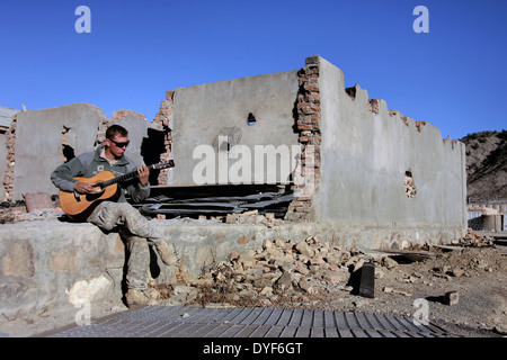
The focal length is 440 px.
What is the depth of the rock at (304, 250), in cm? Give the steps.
Endpoints: (297, 242), (311, 257)
Physical size ≈ 29.1 cm
Size in pixels = √((311 − 297)² + (257 − 242)²) = 21 px
Distance = focal length × physical size ÷ size in pixels = 440 × 29.1 ÷ 21 = 609.7 cm
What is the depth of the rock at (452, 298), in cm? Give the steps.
Endpoints: (444, 298), (459, 298)
Physical size ≈ 14.8 cm
Size in pixels = 459 − 444 = 15 px
Distance = focal length × physical size ÷ size in pixels = 440 × 14.8 ÷ 15 = 434.1 cm
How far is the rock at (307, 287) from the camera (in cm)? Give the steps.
Endpoints: (300, 279), (314, 293)
Physical size ≈ 21.6 cm
Size in pixels = √((314 − 300)² + (293 − 279)²) = 20 px
Distance = focal length × physical size ÷ size in pixels = 440 × 21.6 ÷ 20 = 475.2 cm
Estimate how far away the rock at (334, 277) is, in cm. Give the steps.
Endpoints: (323, 277), (348, 278)
Physical size ≈ 30.2 cm
Size in pixels = √((348 − 323)² + (278 − 277)²) = 25 px
Distance = focal length × physical size ÷ size in pixels = 440 × 30.2 ÷ 25 = 531.5 cm
